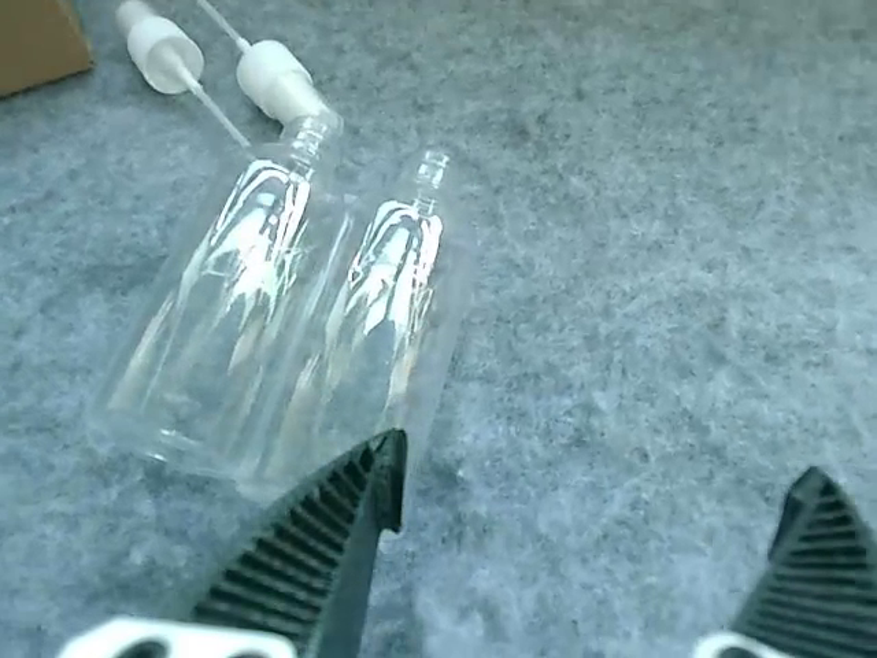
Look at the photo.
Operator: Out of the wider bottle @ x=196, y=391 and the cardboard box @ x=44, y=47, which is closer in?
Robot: the wider bottle
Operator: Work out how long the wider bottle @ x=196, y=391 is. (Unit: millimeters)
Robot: 119 mm
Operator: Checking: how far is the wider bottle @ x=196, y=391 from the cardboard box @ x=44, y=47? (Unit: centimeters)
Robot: 15.9 cm
